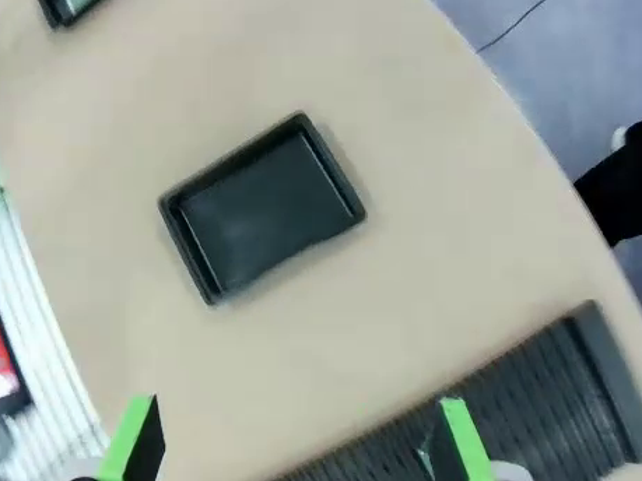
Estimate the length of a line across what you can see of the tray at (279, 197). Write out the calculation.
Real size ≈ 12.7 cm
Edges: (228, 153), (286, 257)
Apparent size = √((286 - 228)² + (257 - 153)²) = 119 px
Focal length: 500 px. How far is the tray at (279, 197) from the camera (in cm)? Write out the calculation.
Depth = focal length · real size / apparent size = 500 · 12.7 / 119 = 53.4 cm
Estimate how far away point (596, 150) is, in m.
1.246
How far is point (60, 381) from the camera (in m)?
0.734
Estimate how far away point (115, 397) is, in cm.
56.2
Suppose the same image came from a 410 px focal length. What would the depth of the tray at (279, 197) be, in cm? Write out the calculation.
Depth = focal length · real size / apparent size = 410 · 12.7 / 119 = 43.8 cm
